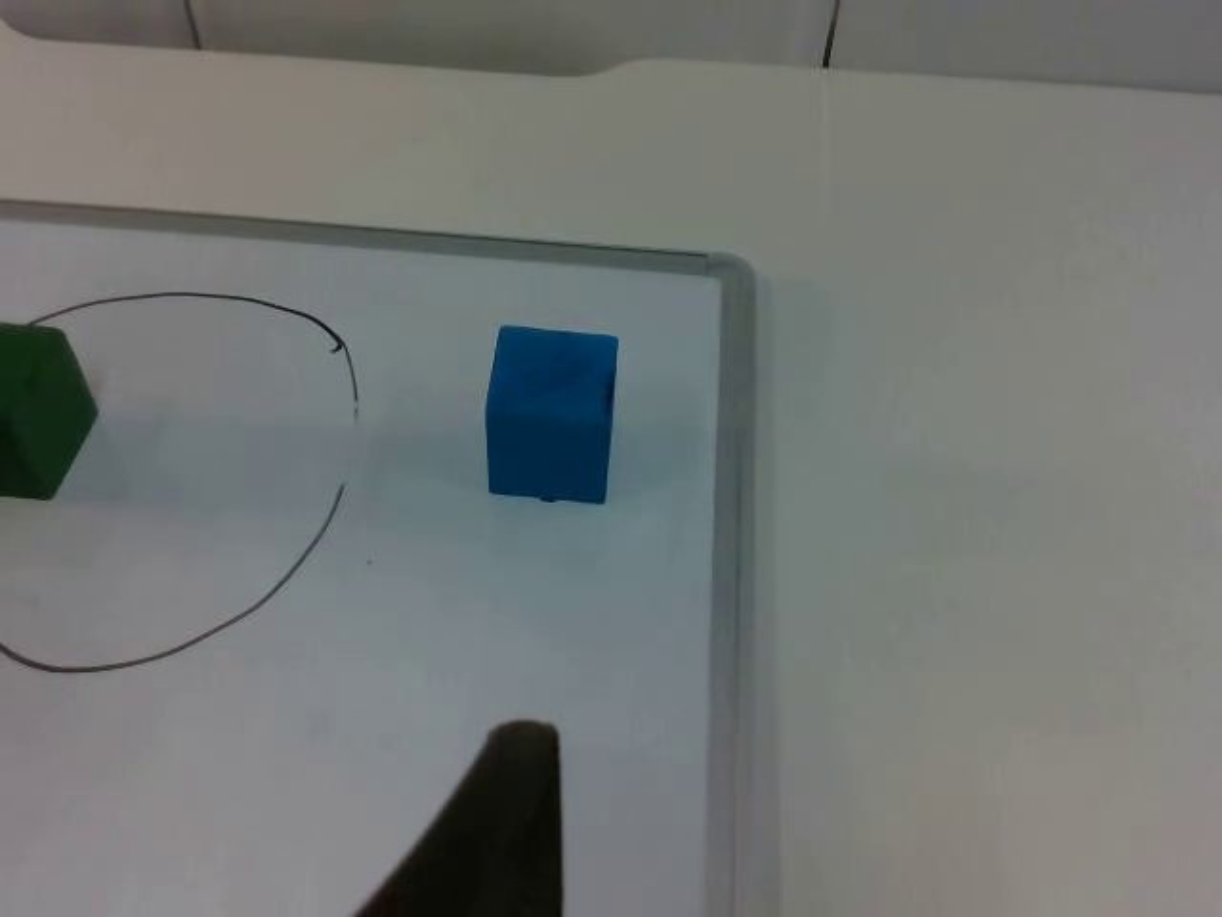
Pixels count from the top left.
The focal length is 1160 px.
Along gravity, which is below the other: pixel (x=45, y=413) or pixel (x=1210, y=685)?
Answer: It's pixel (x=1210, y=685).
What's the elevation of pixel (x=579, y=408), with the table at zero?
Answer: It's 5.5 centimeters up.
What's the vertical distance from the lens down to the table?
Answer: The camera is at 37.1 centimeters.
